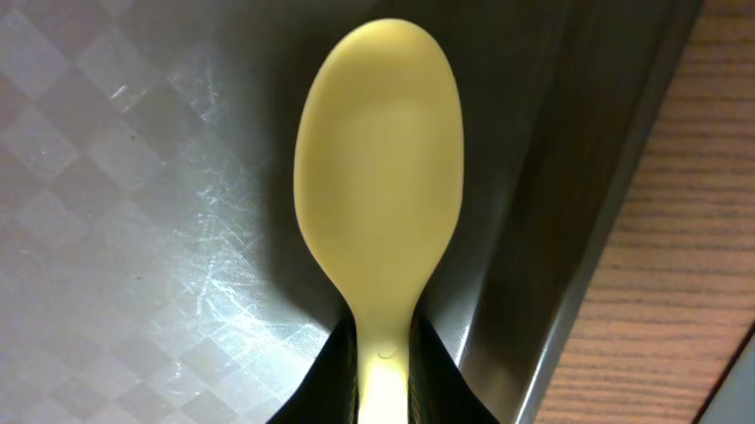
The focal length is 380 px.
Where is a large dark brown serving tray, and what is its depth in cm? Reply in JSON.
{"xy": [118, 177], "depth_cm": 8.4}
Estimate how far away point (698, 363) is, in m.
0.105
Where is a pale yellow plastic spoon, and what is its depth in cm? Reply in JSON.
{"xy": [378, 165], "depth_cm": 7.3}
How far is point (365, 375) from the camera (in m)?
0.088
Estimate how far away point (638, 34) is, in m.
0.075
